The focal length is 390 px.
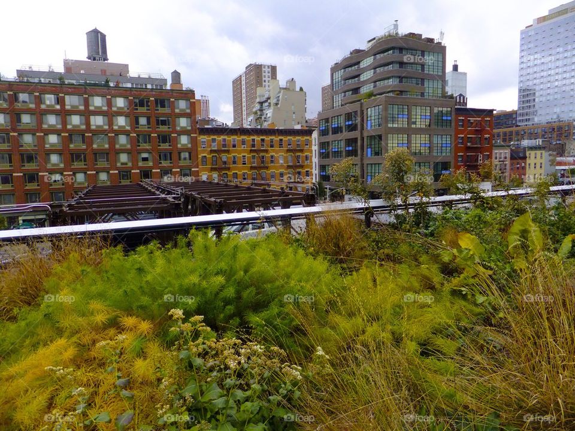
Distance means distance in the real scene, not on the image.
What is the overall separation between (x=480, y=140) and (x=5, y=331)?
68657 millimetres

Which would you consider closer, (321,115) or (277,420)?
(277,420)

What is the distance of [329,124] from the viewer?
63875 mm

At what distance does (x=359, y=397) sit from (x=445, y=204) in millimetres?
5529

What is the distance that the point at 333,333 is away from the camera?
271cm

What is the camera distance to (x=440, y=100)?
56531mm

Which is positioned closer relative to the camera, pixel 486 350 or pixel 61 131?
pixel 486 350

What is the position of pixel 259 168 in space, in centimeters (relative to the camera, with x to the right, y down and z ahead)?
(-506, -836, 6938)

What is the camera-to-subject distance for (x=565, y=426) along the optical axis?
72.8 inches

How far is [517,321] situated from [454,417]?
794 mm

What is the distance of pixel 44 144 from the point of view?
54.1 m

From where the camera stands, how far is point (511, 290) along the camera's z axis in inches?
119

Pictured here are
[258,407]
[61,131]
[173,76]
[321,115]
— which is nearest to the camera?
[258,407]

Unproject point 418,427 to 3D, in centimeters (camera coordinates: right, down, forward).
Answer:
(66, 107, 197)

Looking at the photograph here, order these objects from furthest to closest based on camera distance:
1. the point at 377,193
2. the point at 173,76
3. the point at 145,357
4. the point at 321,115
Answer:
the point at 173,76, the point at 321,115, the point at 377,193, the point at 145,357

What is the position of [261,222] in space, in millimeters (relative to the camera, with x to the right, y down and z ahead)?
(-373, 99, 5582)

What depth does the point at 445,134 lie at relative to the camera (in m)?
58.1

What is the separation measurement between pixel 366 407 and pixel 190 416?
0.91 meters

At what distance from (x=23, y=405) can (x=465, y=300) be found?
10.9 feet

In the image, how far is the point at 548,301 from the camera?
97.7 inches

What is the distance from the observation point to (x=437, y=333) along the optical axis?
2.84m

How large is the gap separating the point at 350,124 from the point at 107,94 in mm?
36109

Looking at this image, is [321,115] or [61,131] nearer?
[61,131]
